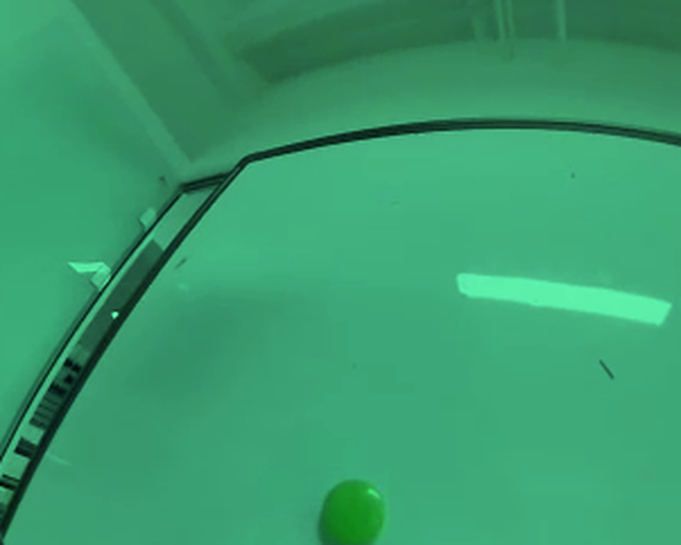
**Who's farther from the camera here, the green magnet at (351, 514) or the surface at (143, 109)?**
the surface at (143, 109)

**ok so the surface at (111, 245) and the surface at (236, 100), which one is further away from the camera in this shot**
the surface at (236, 100)

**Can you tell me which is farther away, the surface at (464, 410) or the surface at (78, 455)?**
the surface at (78, 455)

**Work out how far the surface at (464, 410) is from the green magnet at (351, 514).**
76 millimeters

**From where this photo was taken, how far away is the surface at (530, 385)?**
155 millimeters

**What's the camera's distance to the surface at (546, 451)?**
130 millimeters

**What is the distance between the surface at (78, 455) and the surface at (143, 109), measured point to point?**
1593 millimeters

